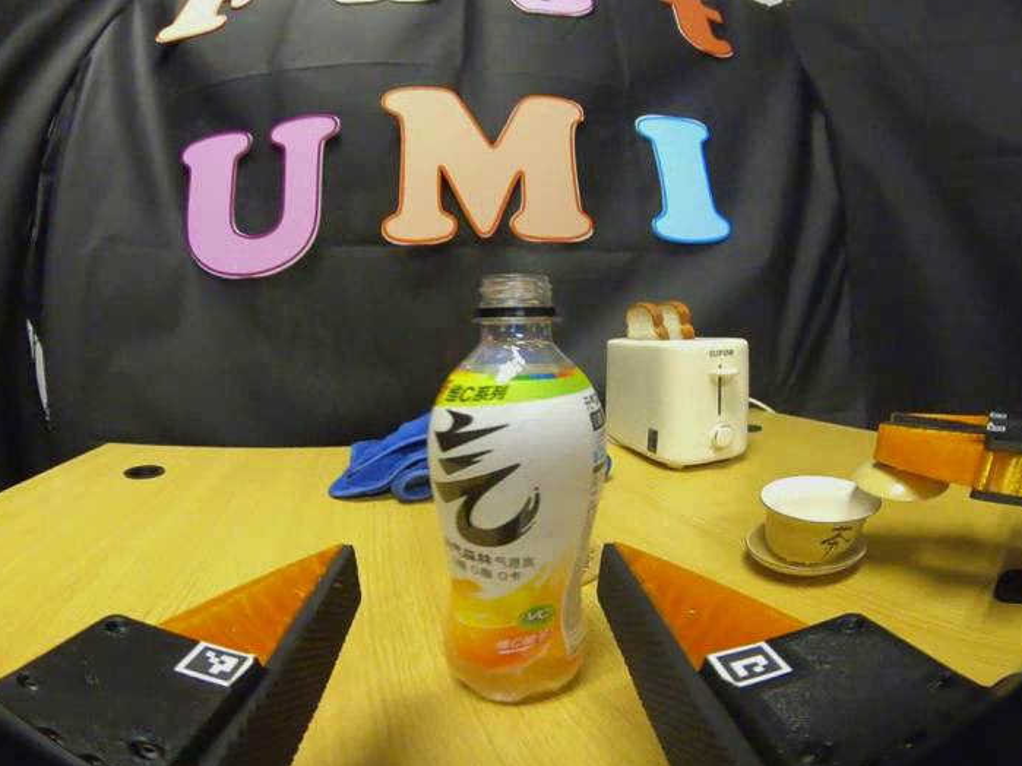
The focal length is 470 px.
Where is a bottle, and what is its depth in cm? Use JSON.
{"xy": [518, 417], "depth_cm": 13.9}
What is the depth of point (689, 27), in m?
0.863
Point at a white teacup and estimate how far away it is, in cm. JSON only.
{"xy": [816, 505], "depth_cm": 25.2}
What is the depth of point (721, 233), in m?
0.865
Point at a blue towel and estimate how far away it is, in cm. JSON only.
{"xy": [388, 465], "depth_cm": 49.3}
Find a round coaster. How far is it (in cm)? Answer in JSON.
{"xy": [765, 556], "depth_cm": 25.3}
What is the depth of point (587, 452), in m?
0.147
